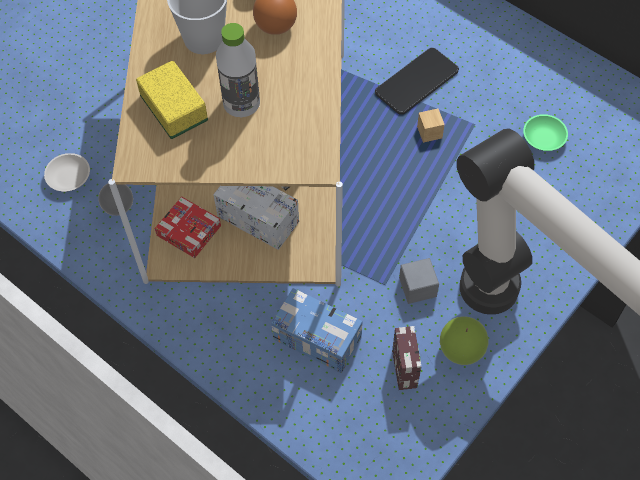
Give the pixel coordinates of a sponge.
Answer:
[172,99]

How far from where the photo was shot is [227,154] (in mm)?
1466

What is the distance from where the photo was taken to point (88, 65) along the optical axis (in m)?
1.938

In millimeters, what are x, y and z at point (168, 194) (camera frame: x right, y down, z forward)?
(-262, -79, 1787)

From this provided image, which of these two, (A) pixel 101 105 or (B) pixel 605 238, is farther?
(A) pixel 101 105

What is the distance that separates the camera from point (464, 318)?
63.13 inches

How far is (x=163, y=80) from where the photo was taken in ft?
4.860

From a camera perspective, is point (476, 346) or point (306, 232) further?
point (306, 232)

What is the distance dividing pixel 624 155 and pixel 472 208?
0.973ft

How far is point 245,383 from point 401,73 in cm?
66.2

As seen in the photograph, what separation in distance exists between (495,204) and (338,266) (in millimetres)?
294

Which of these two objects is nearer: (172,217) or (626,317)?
(172,217)

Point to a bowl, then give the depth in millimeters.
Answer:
[67,172], 1815 millimeters

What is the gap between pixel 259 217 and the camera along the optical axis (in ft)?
5.502

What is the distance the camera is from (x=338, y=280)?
5.525 feet

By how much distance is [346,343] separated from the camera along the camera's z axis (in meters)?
1.582

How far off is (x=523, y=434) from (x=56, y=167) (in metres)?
1.295

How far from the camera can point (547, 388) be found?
2.523m

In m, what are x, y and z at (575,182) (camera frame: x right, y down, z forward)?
(0.445, -0.100, 1.798)
